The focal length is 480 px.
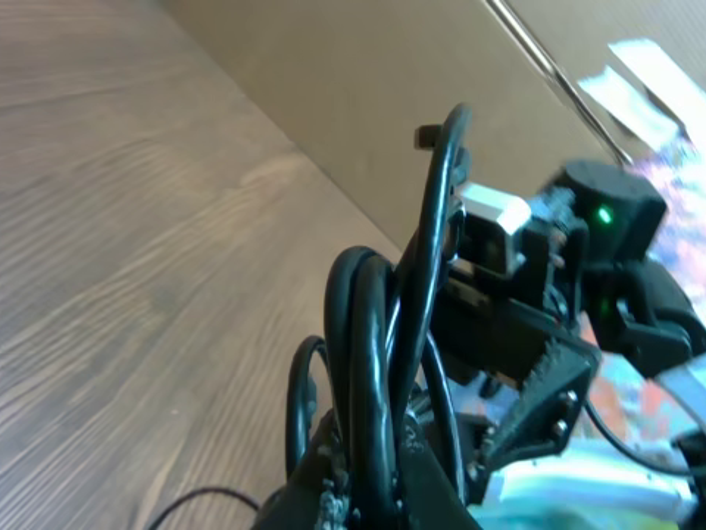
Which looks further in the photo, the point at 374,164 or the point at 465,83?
the point at 374,164

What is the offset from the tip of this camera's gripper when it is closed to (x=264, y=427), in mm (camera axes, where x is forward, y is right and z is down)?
(427, -100, 142)

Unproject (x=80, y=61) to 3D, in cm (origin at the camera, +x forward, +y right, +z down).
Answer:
(66.2, -36.8, -27.5)

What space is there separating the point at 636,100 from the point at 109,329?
33.24 inches

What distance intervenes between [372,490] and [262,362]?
0.520 metres

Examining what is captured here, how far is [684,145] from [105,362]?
3.020 ft

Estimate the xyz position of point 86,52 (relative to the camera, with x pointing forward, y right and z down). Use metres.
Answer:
(0.682, -0.371, -0.296)

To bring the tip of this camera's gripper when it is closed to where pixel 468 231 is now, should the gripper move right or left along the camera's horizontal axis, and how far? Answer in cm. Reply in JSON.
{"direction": "right", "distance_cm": 6.1}

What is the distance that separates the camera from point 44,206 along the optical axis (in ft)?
1.628

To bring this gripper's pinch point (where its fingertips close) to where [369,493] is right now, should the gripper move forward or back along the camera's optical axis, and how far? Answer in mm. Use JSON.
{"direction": "back", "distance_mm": 23}

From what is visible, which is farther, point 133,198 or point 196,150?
point 196,150

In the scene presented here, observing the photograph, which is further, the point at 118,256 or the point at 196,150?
the point at 196,150

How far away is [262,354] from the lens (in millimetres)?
582

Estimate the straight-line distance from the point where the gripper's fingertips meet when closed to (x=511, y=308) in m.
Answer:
0.209

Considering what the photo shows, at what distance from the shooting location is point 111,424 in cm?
41.7

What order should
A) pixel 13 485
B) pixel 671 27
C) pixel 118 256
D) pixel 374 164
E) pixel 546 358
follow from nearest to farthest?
pixel 546 358, pixel 13 485, pixel 118 256, pixel 671 27, pixel 374 164

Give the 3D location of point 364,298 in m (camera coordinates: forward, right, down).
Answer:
(0.089, 0.002, 0.006)

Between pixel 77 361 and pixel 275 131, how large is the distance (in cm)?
61.9

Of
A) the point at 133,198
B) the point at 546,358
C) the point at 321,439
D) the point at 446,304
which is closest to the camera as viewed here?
the point at 321,439

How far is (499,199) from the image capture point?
10.15 inches

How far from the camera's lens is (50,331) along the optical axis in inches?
16.84

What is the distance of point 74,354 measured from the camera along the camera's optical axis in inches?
16.94

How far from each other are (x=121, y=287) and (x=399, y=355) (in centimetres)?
47.7

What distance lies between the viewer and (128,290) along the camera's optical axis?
506 mm

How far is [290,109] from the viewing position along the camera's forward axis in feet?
3.063

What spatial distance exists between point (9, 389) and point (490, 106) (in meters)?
0.783

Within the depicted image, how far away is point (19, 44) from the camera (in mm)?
602
